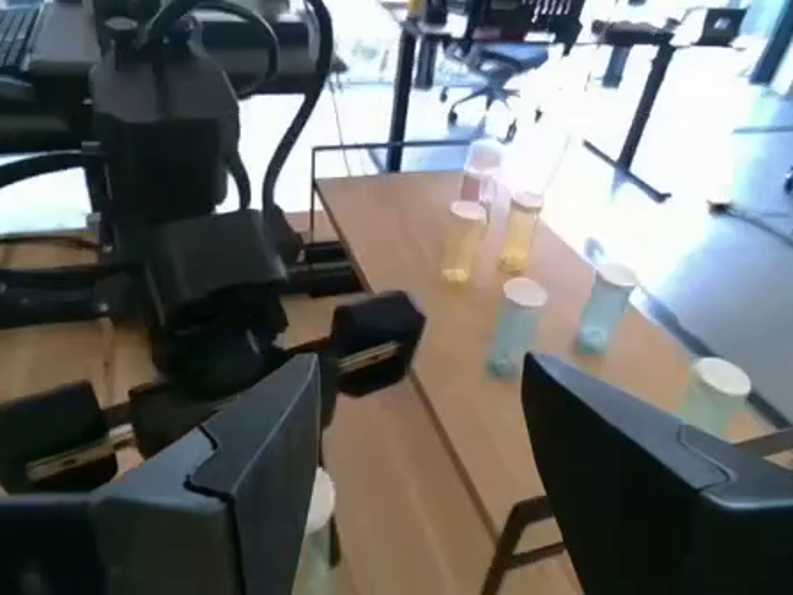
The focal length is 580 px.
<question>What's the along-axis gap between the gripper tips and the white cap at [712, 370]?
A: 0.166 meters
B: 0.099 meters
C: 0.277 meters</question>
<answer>A</answer>
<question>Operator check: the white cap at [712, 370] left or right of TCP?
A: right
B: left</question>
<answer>A</answer>
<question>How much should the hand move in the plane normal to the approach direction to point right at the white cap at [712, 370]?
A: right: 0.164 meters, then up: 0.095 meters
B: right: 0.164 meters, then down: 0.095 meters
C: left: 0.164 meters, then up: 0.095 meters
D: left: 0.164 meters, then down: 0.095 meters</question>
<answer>B</answer>
